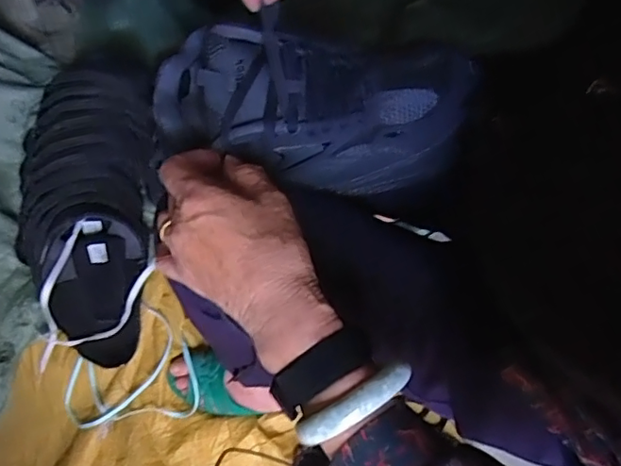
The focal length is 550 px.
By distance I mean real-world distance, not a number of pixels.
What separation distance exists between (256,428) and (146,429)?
0.170 meters

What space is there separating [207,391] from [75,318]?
22.4cm

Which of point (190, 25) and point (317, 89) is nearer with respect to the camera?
point (317, 89)

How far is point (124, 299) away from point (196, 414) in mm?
208

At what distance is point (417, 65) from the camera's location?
0.407 m

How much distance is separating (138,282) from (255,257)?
520 mm

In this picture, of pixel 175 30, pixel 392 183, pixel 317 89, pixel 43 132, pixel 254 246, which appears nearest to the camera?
pixel 254 246

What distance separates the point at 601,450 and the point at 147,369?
670 mm

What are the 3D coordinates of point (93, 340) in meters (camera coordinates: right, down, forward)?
(-0.323, 0.160, 0.819)

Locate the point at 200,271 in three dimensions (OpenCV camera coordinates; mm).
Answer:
(-67, 23, 335)

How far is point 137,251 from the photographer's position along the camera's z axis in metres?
0.803

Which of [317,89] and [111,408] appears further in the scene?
[111,408]

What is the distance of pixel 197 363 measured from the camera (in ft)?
2.731

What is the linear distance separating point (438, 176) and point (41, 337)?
68.1 cm

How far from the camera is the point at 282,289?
309 millimetres

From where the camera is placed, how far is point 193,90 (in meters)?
0.435

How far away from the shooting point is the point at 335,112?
0.397 metres

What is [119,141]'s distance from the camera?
0.809 m

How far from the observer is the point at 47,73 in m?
0.974

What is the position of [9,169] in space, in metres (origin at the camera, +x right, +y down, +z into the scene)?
(-0.500, -0.106, 0.913)

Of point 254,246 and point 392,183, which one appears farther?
point 392,183

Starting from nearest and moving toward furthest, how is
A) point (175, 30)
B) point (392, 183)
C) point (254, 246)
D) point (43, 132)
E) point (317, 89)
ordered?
point (254, 246), point (317, 89), point (392, 183), point (43, 132), point (175, 30)

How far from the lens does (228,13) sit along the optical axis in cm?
101.2
